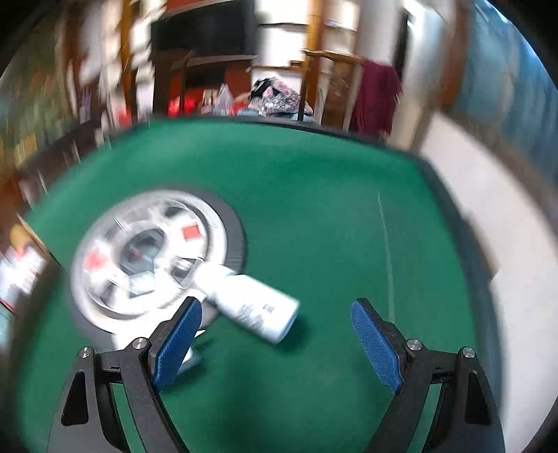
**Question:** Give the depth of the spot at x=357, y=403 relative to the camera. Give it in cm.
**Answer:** 12.0 centimetres

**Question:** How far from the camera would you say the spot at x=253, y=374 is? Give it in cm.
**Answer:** 13.6 centimetres

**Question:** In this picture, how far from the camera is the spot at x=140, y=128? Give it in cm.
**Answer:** 46.7 centimetres

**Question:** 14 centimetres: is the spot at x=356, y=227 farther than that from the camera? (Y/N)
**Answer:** Y

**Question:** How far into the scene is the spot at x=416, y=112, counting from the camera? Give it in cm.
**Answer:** 123.1 centimetres

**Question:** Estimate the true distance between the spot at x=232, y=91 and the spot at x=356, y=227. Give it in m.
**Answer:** 2.163 metres

